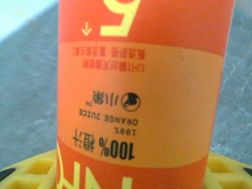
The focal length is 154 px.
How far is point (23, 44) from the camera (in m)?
0.320
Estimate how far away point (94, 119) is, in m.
0.050
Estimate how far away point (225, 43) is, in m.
0.056
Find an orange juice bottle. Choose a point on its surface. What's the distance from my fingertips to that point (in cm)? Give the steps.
Where the fingertips would meet: at (128, 151), depth ≈ 9.3 cm
Orange juice bottle: at (137, 90), depth ≈ 4.7 cm
Ahead = object depth − fingertip depth = 4.7 − 9.3 = -4.6 cm
Right of the fingertips ≈ 0.3 cm
Down from the fingertips ≈ -3.6 cm
Straight-line distance = √(ahead² + right² + down²) = √((-4.6)² + 0.3² + (-3.6)²) = 5.8 cm
